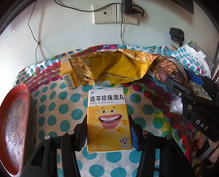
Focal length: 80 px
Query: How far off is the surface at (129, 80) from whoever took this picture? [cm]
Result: 15.3 cm
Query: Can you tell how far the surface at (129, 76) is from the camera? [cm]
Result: 13.7 cm
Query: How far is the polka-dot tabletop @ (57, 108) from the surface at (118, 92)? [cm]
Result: 13.7 cm
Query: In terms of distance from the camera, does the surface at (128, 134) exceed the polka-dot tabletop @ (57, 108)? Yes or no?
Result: No
